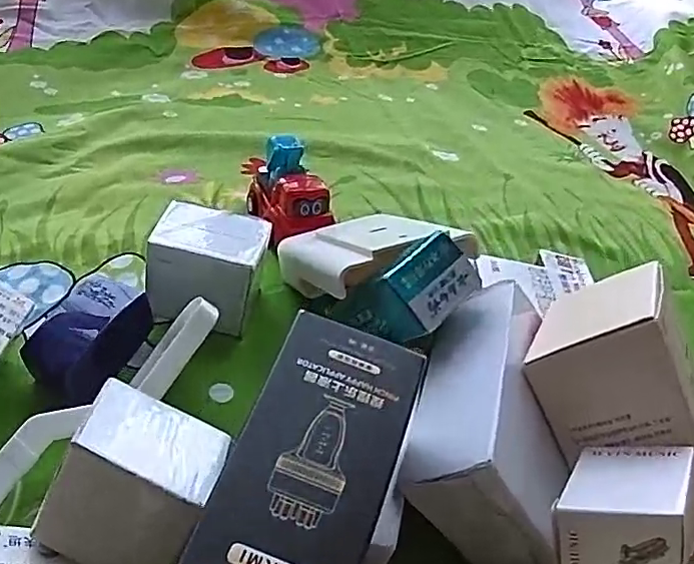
<question>The spot at <354, 49> — depth? In cm, please. Digits only.</question>
<answer>52.6</answer>
<question>Length of the straight line joining the green cartoon sheet located at <439, 128> and the black DORMI box located at <298, 489>? In cm, please. Digits only.</question>
<answer>37.0</answer>
<question>How much farther off is the red toy car located at <293, 198> than the black DORMI box located at <298, 489>? In cm, please. Digits only.</question>
<answer>16.1</answer>
<question>how far is it the red toy car located at <293, 198> to the spot at <621, 101>
In cm, please. Digits only.</question>
<answer>42.5</answer>
<question>Compute the depth of the green cartoon sheet located at <439, 128> in camera coordinates. In cm, please. Digits only.</question>
<answer>45.5</answer>
<question>How far away from the viewer does the spot at <261, 155> sit? In cm, please. Digits only.</question>
<answer>38.1</answer>
<question>Camera distance of the spot at <621, 101>? In cm, please. Digits only.</question>
<answer>55.7</answer>
